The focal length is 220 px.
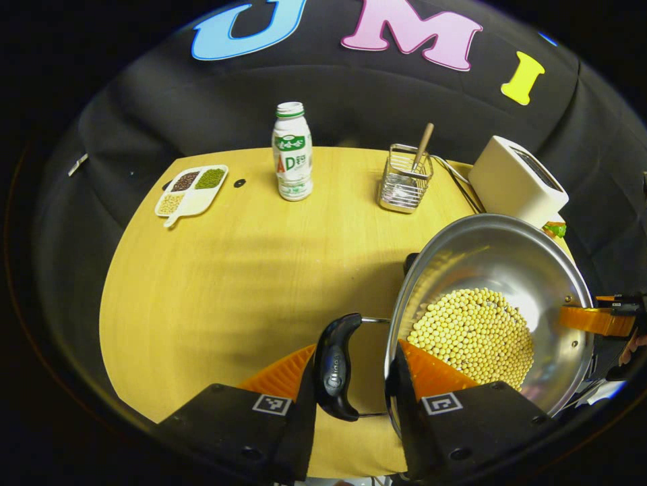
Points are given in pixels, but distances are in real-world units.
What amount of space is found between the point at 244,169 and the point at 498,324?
0.582 m

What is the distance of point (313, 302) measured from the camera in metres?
0.285

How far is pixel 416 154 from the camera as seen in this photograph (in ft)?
1.125

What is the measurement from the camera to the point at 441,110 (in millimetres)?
440

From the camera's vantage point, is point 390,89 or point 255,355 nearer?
point 255,355

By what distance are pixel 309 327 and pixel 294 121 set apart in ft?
1.061

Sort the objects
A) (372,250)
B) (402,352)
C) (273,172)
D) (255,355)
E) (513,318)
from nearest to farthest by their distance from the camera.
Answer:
(402,352)
(513,318)
(255,355)
(372,250)
(273,172)

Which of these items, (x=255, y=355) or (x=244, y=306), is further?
(x=244, y=306)

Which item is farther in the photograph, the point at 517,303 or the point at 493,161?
the point at 493,161

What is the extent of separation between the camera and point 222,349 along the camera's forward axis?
23.8 cm

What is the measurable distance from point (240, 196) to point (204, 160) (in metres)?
0.257

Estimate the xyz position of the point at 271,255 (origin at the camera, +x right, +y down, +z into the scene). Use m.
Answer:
(-0.081, 0.022, 0.332)

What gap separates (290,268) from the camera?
1.040ft

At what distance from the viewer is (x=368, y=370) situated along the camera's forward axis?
8.73 inches

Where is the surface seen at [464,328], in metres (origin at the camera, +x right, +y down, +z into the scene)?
(0.138, 0.098, 0.167)

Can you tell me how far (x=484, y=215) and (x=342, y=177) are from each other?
0.336 meters

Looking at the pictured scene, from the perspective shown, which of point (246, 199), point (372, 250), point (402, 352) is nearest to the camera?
point (402, 352)

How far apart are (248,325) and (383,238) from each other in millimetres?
258

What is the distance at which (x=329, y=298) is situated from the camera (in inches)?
11.35

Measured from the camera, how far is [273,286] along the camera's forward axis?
0.984ft

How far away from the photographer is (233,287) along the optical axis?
298 mm

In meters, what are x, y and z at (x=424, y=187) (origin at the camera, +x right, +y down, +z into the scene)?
(0.168, -0.108, 0.326)

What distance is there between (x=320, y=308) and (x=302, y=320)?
1.20 inches
